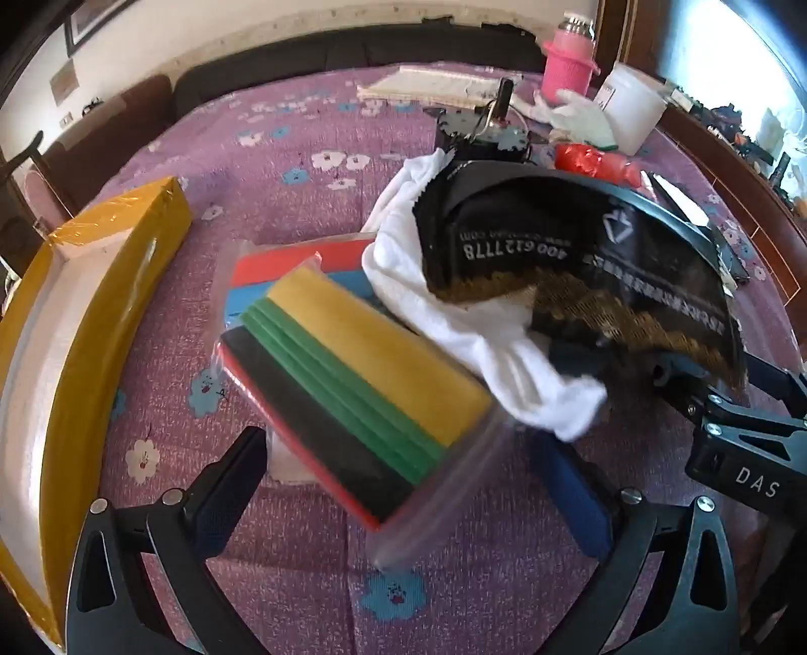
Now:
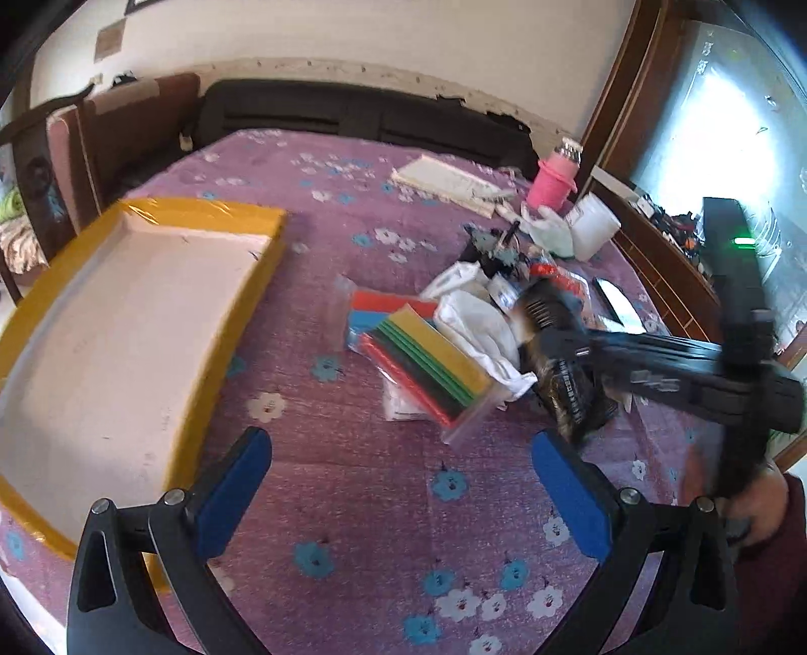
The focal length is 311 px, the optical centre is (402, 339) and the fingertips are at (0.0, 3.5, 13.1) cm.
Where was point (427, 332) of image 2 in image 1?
[337, 303]
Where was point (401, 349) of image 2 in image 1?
[274, 358]
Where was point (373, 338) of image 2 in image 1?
[228, 344]
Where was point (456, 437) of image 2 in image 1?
[402, 544]
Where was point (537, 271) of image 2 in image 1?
[569, 157]
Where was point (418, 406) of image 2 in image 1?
[312, 475]
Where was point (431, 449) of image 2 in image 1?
[363, 533]
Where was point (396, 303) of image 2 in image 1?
[297, 259]
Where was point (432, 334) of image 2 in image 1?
[348, 305]
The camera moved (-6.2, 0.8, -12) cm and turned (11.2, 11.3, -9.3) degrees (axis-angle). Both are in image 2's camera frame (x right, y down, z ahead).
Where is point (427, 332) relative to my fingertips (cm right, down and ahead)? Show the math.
In image 1: (337, 303)
Lens distortion: small
With the camera's turn undone = (337, 303) rotated by (-11.2, -11.3, 9.3) degrees = (272, 348)
Disparity in x = 272 - 427 = -155 px
Pixels from centre = 272 - 402 = -130 px
Depth = (focal length * move right - pixels from centre * move ahead) / disparity = (311 * (-6.2) - (-130) * (-12)) / (-155) = (-1928.2 - 1560) / (-155) = -3488.2 / (-155) = 22.5 cm
Right of the camera = (x - centre x) * depth / focal length = (427 - 402) * 22.5 / 311 = 1.8 cm
Down from the camera = (y - centre y) * depth / focal length = (332 - 339) * 22.5 / 311 = -0.5 cm
From the fingertips = (right, down, depth) - fingertips = (1.8, -0.5, 22.5) - (0.0, 3.5, 13.1) = (1.8, -4.0, 9.4) cm
Is that point where the fingertips would close? no
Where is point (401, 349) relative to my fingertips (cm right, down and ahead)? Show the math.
In image 1: (274, 358)
Lens distortion: small
With the camera's turn undone = (274, 358) rotated by (-11.2, -11.3, 9.3) degrees = (183, 396)
Disparity in x = 183 - 401 = -218 px
Pixels from centre = 183 - 402 = -219 px
Depth = (focal length * move right - pixels from centre * move ahead) / disparity = (311 * (-6.2) - (-219) * (-12)) / (-218) = (-1928.2 - 2628) / (-218) = -4556.2 / (-218) = 20.9 cm
Right of the camera = (x - centre x) * depth / focal length = (401 - 402) * 20.9 / 311 = -0.1 cm
Down from the camera = (y - centre y) * depth / focal length = (349 - 339) * 20.9 / 311 = 0.7 cm
From the fingertips = (right, down, depth) - fingertips = (-0.1, 0.7, 20.9) - (0.0, 3.5, 13.1) = (-0.1, -2.8, 7.8) cm
Is that point where the fingertips would close? no
